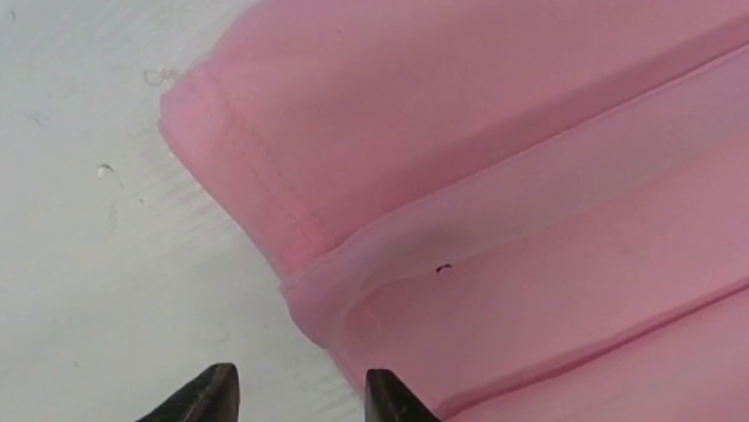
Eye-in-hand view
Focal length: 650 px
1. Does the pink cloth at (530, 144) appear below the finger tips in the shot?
no
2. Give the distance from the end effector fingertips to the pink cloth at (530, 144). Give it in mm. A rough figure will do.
100
